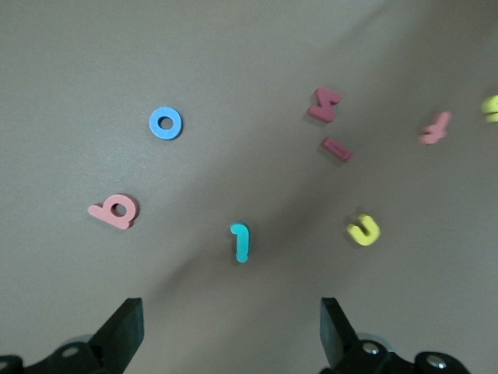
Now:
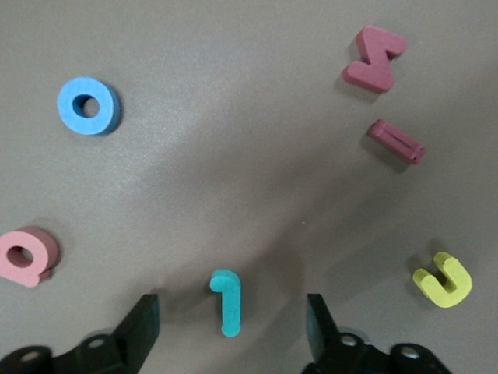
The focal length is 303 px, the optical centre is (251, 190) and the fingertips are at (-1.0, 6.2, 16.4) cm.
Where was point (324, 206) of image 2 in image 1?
[296, 185]
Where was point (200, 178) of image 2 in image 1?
[226, 166]
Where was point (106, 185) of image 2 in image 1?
[170, 169]
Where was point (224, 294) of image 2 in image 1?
[238, 235]
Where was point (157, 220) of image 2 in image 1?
[199, 191]
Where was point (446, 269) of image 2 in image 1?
[364, 222]
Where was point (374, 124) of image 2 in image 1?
[324, 139]
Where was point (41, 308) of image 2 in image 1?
[128, 243]
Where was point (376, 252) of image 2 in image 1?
[325, 213]
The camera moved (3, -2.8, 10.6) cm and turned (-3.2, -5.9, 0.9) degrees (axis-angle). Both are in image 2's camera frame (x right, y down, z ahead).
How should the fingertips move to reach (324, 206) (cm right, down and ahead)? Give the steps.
Same point in image 1: (296, 185)
Lens distortion: small
Without the rotation = (296, 185) rotated by (3.2, 5.9, -0.9) degrees = (328, 167)
Parallax in y = 167 − 206 = -39 px
Pixels from centre = 167 − 190 = -23 px
Depth = (focal length × move down − pixels from centre × move ahead) ÷ parallax = (303 × (-2.8) − (-23) × 10.6) ÷ (-39) = (-848.4 − (-243.8)) ÷ (-39) = -604.6 ÷ (-39) = 15.5 cm
Right of the camera = (x − centre x) × depth ÷ focal length = (324 − 251) × 15.5 ÷ 303 = 3.7 cm
Down from the camera = (y − centre y) × depth ÷ focal length = (206 − 190) × 15.5 ÷ 303 = 0.8 cm
From the fingertips = (right, down, depth) − fingertips = (3.7, 0.8, 15.5) − (-1.0, 6.2, 16.4) = (4.7, -5.4, -0.9) cm
Between the fingers? no
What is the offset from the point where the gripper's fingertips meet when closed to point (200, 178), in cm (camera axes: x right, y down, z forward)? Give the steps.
Same point in image 1: (226, 166)
Lens distortion: small
Without the rotation = (226, 166) rotated by (3.2, 5.9, -0.9) degrees = (257, 149)
Parallax in x = 257 − 200 = 57 px
Pixels from centre = 257 − 251 = 6 px
Depth = (focal length × move right − pixels from centre × move ahead) ÷ parallax = (303 × 3 − 6 × 10.6) ÷ 57 = (909 − 63.6) ÷ 57 = 845.4 ÷ 57 = 14.8 cm
Right of the camera = (x − centre x) × depth ÷ focal length = (200 − 251) × 14.8 ÷ 303 = -2.5 cm
Down from the camera = (y − centre y) × depth ÷ focal length = (178 − 190) × 14.8 ÷ 303 = -0.6 cm
From the fingertips = (right, down, depth) − fingertips = (-2.5, -0.6, 14.8) − (-1.0, 6.2, 16.4) = (-1.5, -6.8, -1.6) cm
Between the fingers? no
